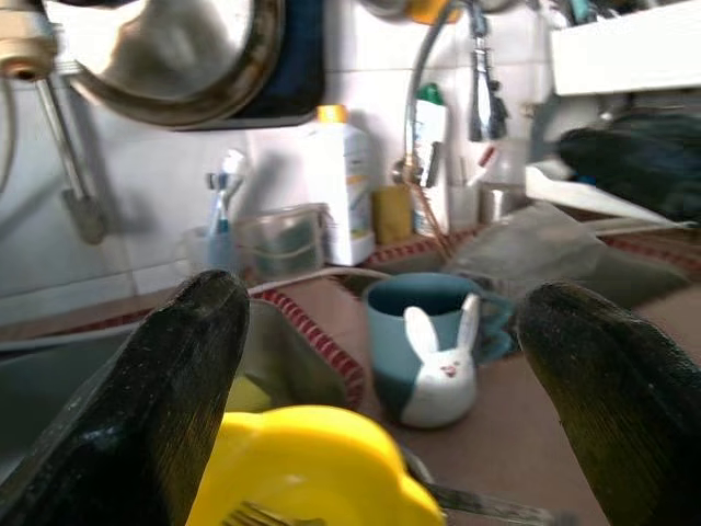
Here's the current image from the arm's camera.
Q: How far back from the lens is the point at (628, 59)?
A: 61.3 centimeters
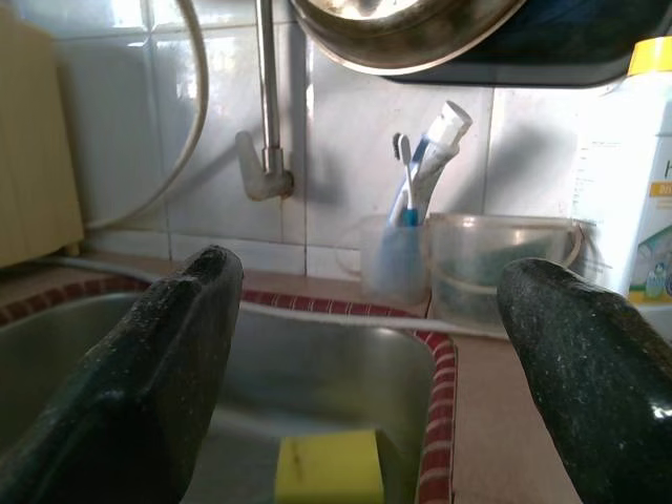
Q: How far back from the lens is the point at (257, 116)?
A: 47.2 centimeters
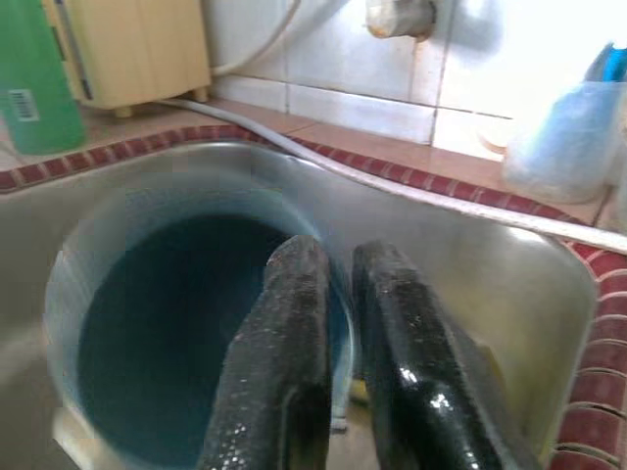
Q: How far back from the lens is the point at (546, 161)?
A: 26.0 centimeters
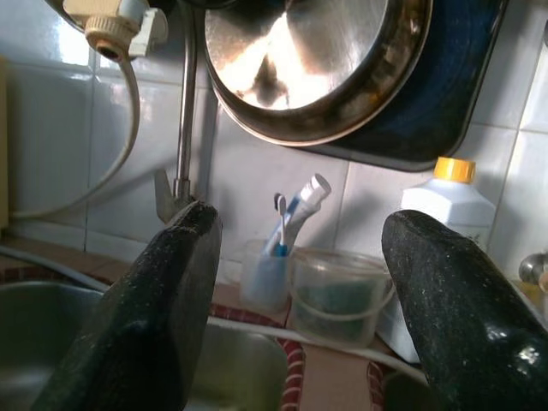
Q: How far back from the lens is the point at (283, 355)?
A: 37.9 centimeters
